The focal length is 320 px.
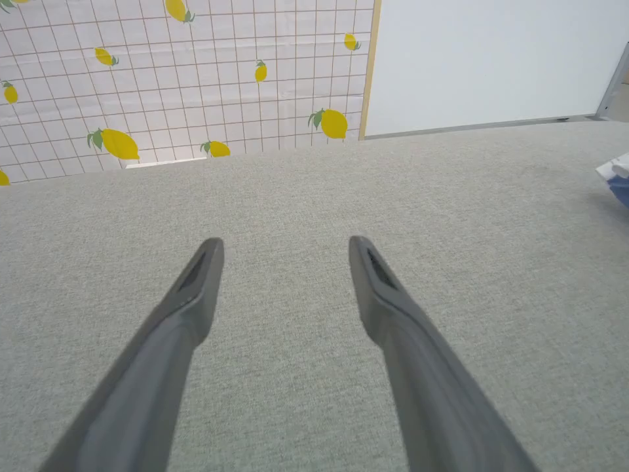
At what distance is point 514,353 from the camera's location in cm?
19.1

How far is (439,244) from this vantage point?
25.5 centimetres

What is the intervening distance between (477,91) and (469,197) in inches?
44.59

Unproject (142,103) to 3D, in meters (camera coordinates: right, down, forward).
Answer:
(-0.424, -0.329, 0.726)

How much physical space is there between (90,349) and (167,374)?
14.9 cm

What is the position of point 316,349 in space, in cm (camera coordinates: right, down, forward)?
(0.1, 6.3, 18.1)

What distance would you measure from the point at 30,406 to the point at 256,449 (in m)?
0.12

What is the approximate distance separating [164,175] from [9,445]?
27.3 cm

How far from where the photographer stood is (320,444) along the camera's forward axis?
149 mm

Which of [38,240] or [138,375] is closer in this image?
[138,375]

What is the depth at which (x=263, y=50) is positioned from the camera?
74.4 centimetres

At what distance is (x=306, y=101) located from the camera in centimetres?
85.3

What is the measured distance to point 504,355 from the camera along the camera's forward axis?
0.621 feet

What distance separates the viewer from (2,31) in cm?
54.9

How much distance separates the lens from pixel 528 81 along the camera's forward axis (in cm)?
126.1

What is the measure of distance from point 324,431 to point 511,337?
0.12 m

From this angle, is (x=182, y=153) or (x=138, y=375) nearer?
(x=138, y=375)

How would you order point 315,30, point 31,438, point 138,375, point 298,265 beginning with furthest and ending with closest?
point 315,30 → point 298,265 → point 31,438 → point 138,375

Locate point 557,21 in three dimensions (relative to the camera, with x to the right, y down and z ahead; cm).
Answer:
(84.4, -74.6, 114.4)

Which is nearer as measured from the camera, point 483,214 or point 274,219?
point 274,219

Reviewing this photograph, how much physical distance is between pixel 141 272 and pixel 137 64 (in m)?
0.69

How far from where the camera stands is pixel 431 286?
0.725 ft

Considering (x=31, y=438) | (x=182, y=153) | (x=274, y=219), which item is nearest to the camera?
(x=31, y=438)
